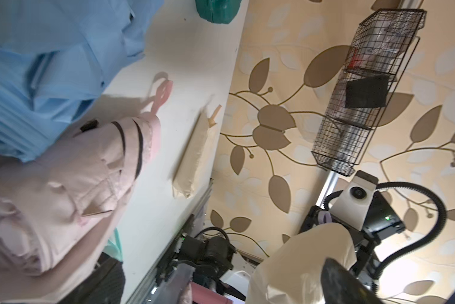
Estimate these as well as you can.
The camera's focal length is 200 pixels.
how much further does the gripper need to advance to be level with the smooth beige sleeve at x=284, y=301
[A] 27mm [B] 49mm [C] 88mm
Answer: [A] 27mm
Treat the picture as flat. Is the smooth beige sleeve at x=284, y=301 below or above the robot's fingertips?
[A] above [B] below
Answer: [B] below
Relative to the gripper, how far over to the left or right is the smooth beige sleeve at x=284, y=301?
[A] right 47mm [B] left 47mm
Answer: [A] right 47mm
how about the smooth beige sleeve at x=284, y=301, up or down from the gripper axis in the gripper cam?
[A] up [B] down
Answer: [B] down
